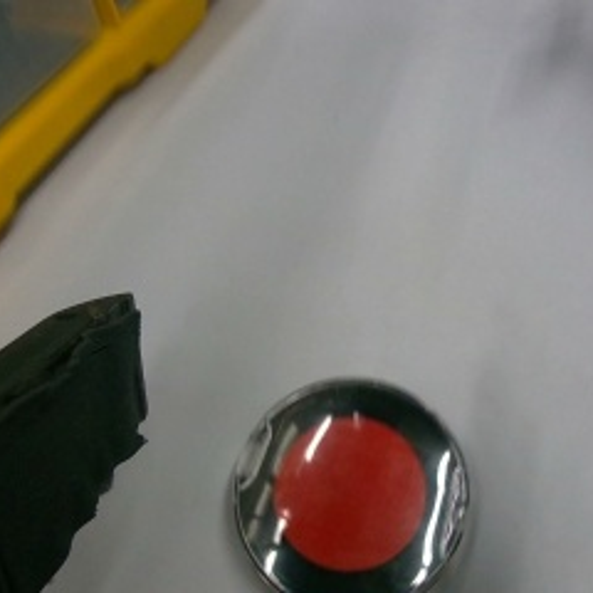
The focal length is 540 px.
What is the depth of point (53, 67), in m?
0.225
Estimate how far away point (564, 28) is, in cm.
29.0
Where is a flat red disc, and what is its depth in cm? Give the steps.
Position in the image: (352, 490)
Endpoints: (296, 548), (404, 440)
Span in pixels = √((404 - 296)² + (548 - 440)²) = 153 px
True span ≈ 3.9 cm
Distance from the camera = focal length × true span / span in pixels = 540 × 3.9 / 153 = 13.8 cm
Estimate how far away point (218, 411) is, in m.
0.163
